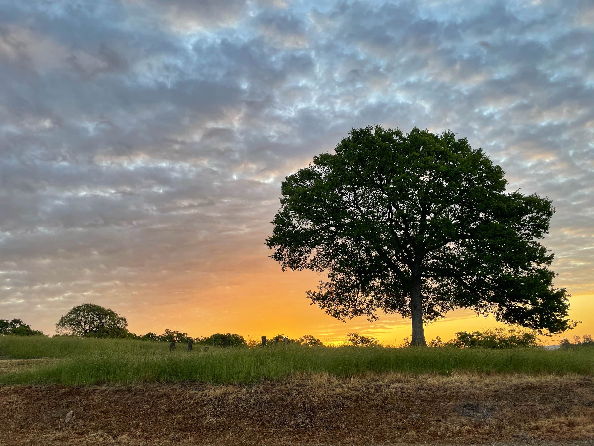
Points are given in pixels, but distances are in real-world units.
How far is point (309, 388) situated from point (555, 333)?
61.6ft

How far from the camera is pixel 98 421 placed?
1034 cm

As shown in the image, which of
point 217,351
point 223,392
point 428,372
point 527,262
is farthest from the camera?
point 527,262

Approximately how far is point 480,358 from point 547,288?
1001 centimetres

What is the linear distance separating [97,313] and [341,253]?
4160 cm

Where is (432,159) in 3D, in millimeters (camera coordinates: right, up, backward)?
(7484, 3540, -22062)

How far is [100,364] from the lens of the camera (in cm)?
1365

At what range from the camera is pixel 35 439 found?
9.56m

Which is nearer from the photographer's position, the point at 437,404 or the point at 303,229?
the point at 437,404

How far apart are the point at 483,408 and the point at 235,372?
7.35m

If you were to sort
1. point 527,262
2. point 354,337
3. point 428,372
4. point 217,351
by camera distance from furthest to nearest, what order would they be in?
point 354,337 > point 527,262 > point 217,351 > point 428,372

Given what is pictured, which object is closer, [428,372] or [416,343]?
[428,372]

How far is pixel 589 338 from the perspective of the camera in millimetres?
26984

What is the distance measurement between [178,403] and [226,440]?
2583 millimetres

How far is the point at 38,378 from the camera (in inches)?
527

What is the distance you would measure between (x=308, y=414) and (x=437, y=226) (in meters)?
14.0

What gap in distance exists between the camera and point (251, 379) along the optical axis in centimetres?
1270

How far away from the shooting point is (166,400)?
1127 centimetres

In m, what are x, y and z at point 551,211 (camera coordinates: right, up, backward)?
(14.83, 0.66, -23.19)

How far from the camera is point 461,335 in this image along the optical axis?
3055 centimetres

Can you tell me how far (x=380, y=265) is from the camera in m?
24.5

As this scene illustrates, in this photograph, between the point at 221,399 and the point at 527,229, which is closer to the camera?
the point at 221,399

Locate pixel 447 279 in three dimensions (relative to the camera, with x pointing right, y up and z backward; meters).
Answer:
(9.14, -3.44, -24.20)
